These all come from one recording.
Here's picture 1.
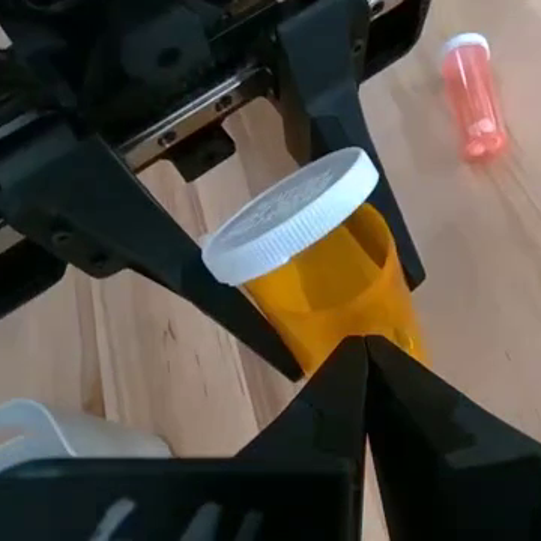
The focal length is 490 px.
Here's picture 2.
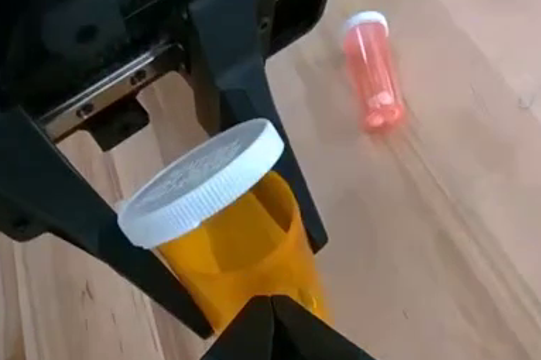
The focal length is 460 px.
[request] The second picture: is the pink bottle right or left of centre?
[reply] Right
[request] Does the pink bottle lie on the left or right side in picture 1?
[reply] Right
